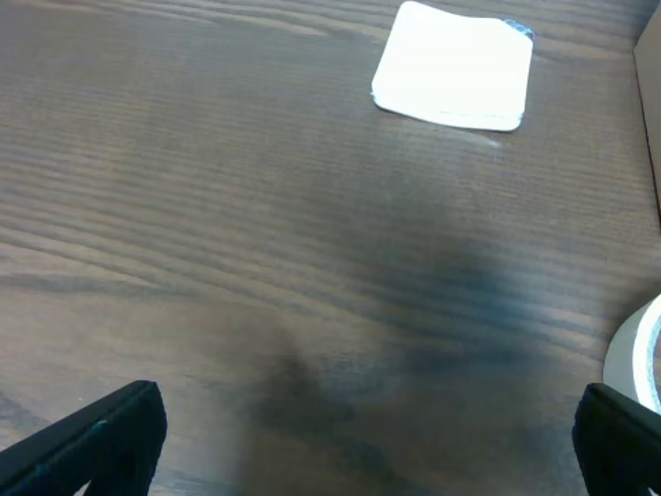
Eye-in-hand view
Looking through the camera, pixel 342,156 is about 231 millimeters away.
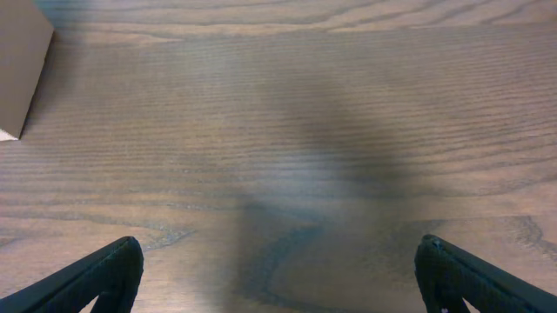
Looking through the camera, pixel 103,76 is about 247 millimeters away.
